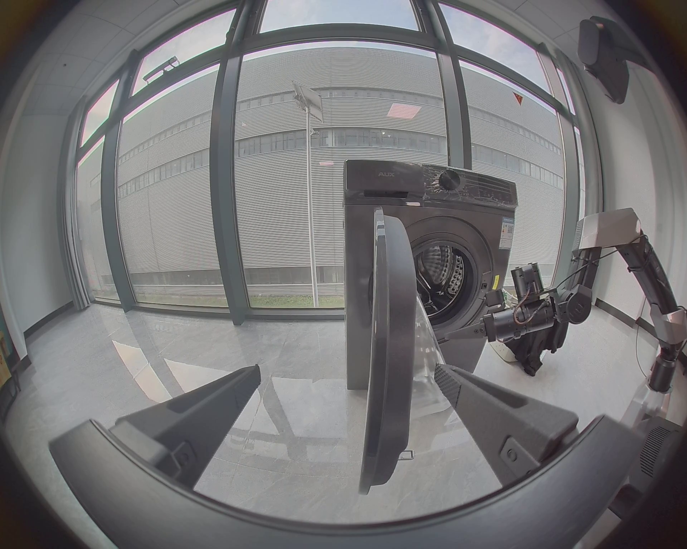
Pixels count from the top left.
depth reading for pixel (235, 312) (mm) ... 1127
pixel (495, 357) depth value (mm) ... 769
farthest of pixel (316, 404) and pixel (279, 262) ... pixel (279, 262)
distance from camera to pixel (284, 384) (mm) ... 721
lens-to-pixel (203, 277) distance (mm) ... 1204
